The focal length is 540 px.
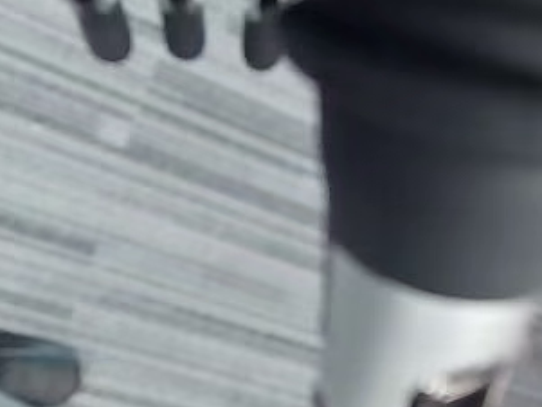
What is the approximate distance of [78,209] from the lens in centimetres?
60.3

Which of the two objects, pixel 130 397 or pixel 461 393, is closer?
pixel 461 393

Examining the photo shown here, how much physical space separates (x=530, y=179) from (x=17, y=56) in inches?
25.75

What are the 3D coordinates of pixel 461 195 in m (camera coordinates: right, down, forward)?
(0.022, -0.001, 0.064)

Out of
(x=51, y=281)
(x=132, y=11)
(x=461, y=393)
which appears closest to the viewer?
(x=461, y=393)

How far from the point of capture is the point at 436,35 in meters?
0.053

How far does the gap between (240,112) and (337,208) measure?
0.638m

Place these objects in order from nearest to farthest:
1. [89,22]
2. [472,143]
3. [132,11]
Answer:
[472,143]
[89,22]
[132,11]

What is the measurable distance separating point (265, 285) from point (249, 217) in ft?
0.282

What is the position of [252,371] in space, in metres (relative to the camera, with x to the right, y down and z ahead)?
(-0.022, 0.195, 0.647)

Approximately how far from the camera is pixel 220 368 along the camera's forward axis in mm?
634

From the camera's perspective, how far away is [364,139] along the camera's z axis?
0.209ft

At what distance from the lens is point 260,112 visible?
709 mm

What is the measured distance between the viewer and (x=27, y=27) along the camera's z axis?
61.7 centimetres

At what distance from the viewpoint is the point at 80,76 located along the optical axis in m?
0.629

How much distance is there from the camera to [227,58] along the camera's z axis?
70.4 centimetres

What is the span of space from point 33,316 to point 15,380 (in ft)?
0.246

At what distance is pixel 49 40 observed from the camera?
2.046 feet

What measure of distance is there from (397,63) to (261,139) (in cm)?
65.0

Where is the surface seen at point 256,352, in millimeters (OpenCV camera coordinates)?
(-18, 173, 653)

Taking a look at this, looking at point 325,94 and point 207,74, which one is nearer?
point 325,94

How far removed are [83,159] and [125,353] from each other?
0.222m

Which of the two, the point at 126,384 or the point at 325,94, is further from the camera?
the point at 126,384
